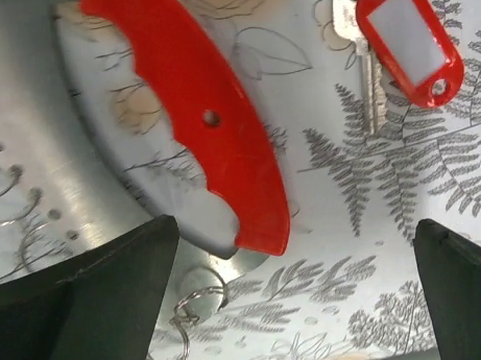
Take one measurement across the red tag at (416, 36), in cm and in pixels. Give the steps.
Actual size: about 2.2 cm
Edges: (379, 58), (440, 22)
Size in pixels = sqrt((440 - 379)^2 + (58 - 22)^2) = 71 px
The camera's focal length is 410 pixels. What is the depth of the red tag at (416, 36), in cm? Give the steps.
Depth = focal length * actual size / size in pixels = 410 * 2.2 / 71 = 12.7 cm
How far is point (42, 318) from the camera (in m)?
0.074
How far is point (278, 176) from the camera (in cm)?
14.9
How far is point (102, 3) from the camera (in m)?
0.122
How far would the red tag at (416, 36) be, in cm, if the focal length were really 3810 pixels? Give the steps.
Depth = focal length * actual size / size in pixels = 3810 * 2.2 / 71 = 118.1 cm
